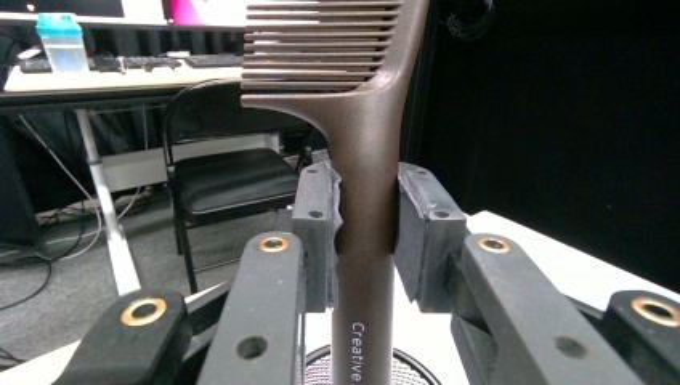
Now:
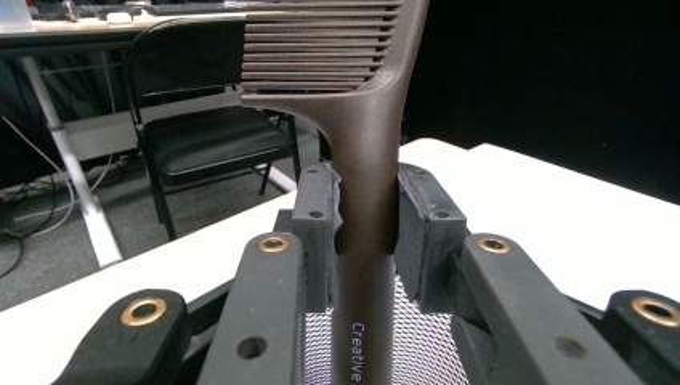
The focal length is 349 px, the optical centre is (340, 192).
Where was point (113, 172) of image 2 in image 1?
[138, 202]
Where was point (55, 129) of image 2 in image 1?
[93, 163]
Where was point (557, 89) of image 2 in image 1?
[563, 151]
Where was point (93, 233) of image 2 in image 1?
[115, 260]
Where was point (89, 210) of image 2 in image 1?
[112, 237]
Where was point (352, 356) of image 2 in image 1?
moved
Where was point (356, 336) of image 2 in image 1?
moved
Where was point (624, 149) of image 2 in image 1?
[628, 213]
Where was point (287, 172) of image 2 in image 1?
hidden
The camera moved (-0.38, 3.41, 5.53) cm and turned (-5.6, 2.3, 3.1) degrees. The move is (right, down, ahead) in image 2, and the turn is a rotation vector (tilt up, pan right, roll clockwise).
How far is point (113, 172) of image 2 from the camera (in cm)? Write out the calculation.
In image 1: (138, 202)
Lens distortion: small
With the camera's turn undone = (138, 202) rotated by (5.6, -2.3, -3.1) degrees = (119, 179)
Shift in y = 179 - 172 = 7 px, too small to triangulate
Depth: about 167.5 cm
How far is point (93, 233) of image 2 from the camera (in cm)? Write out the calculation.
In image 1: (115, 260)
Lens distortion: small
With the camera's turn undone = (115, 260) rotated by (5.6, -2.3, -3.1) degrees = (102, 239)
Shift in x = 102 - 93 = 9 px, too small to triangulate
Depth: about 126.7 cm
